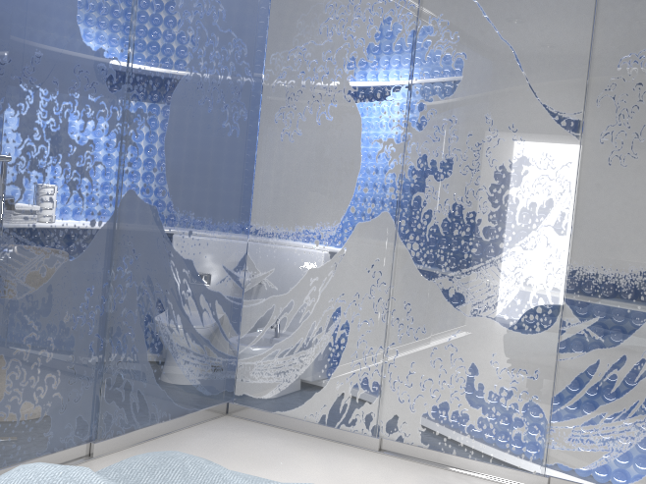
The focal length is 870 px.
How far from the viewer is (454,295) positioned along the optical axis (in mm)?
4253

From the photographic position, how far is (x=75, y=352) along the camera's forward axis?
3802mm

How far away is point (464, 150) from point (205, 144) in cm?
130

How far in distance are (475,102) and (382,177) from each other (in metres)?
0.60

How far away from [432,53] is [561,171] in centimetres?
87

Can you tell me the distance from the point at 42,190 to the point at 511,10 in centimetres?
228

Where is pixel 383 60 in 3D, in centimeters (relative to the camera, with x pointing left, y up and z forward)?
(-31, 92, 439)

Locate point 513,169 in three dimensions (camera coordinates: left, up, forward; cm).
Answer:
(-90, 34, 410)

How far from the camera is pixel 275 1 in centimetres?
468

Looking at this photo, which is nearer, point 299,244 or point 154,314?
point 154,314

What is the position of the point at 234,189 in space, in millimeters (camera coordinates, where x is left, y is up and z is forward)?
(476, 280, 4678)

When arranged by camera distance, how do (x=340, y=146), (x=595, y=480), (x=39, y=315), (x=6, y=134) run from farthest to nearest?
(x=340, y=146), (x=595, y=480), (x=39, y=315), (x=6, y=134)

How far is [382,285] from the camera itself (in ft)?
14.5

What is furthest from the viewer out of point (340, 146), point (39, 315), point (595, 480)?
point (340, 146)

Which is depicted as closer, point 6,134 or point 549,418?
point 6,134

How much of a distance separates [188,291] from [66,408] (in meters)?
0.90

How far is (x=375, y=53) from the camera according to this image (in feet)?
14.5

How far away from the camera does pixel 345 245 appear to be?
14.8 feet

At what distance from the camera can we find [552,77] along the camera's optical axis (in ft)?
13.2

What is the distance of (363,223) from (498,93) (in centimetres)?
93

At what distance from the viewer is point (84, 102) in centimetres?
367

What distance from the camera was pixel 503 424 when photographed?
4144 millimetres
